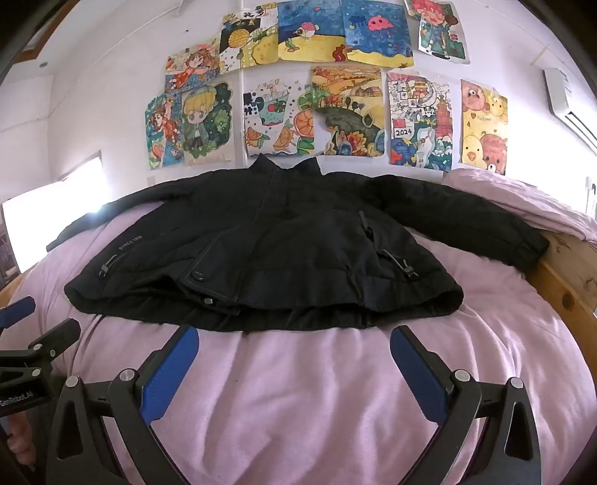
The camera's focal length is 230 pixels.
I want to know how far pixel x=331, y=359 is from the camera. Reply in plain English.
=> The estimated depth of pixel x=331, y=359 from the camera is 15.8 centimeters.
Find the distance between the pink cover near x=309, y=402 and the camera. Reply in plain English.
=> Along the camera's viewing axis, the pink cover near x=309, y=402 is 12.8 centimeters out.
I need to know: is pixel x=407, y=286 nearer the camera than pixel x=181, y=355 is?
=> No
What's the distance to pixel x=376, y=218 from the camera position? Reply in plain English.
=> The distance from the camera to pixel x=376, y=218 is 39.6 centimeters.
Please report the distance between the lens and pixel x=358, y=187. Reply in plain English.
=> Along the camera's viewing axis, pixel x=358, y=187 is 55.1 centimeters out.
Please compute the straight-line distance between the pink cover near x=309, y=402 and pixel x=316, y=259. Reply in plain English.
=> The pink cover near x=309, y=402 and pixel x=316, y=259 are 12.9 centimeters apart.
